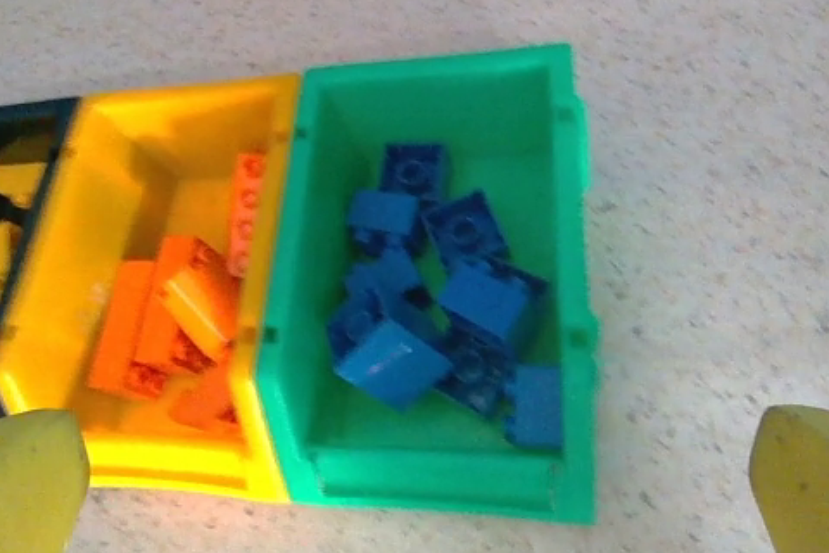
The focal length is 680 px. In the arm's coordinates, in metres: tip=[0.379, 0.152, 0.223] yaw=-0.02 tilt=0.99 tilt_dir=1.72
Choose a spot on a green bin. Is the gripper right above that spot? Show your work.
Green bin: pixel (439, 474)
Spot straight below the gripper: (539, 524)
Error right in the image ~ -0.034 m
Error up in the image ~ 0.016 m
Image right, in the arm's axes = (cos(yaw), sin(yaw)) = (cos(-0.02), sin(-0.02)) = (1.000, -0.020)
Image up, in the arm's axes = (-sin(yaw), cos(yaw)) = (0.020, 1.000)
Move = error right * image right + error up * image up = -0.034 * (1.000, -0.020) + 0.016 * (0.020, 1.000) = (-0.034, 0.017) m
New position = tip + move = (0.379, 0.152) + (-0.034, 0.017) = (0.345, 0.169) m
Length of the move = sqrt((-0.034)**2 + 0.017**2) = 0.038 m
Lined up (within 0.02 m)? 0.038 >= 0.02, so no
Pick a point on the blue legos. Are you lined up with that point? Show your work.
Blue legos: pixel (487, 303)
Spot straight below the gripper: (539, 524)
Error right in the image ~ -0.009 m
Error up in the image ~ 0.075 m
Image right, in the arm's axes = (cos(yaw), sin(yaw)) = (cos(-0.02), sin(-0.02)) = (1.000, -0.020)
Image up, in the arm's axes = (-sin(yaw), cos(yaw)) = (0.020, 1.000)
Move = error right * image right + error up * image up = -0.009 * (1.000, -0.020) + 0.075 * (0.020, 1.000) = (-0.007, 0.075) m
New position = tip + move = (0.379, 0.152) + (-0.007, 0.075) = (0.372, 0.227) m
Length of the move = sqrt((-0.007)**2 + 0.075**2) = 0.075 m
Lined up (within 0.02 m)? 0.075 >= 0.02, so no
